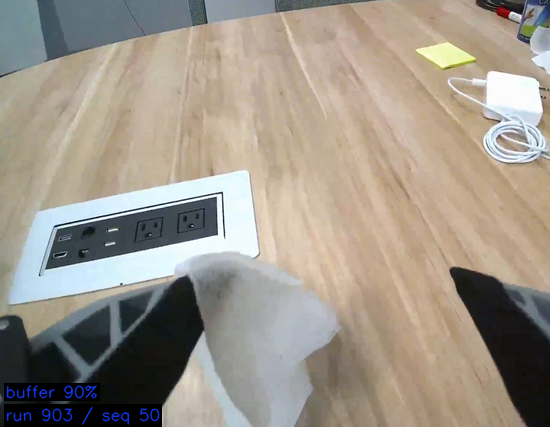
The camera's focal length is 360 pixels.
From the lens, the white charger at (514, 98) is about 403 mm away.
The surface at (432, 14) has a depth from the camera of 675 mm.
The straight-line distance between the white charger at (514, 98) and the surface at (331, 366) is 402 mm.
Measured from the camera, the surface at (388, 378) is 248 mm away.
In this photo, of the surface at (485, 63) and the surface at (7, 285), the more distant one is the surface at (485, 63).
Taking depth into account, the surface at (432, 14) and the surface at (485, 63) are 239 mm apart.
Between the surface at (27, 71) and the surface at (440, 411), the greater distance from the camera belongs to the surface at (27, 71).
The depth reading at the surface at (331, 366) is 262 mm.
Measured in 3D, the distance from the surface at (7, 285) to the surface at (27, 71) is 580 mm.
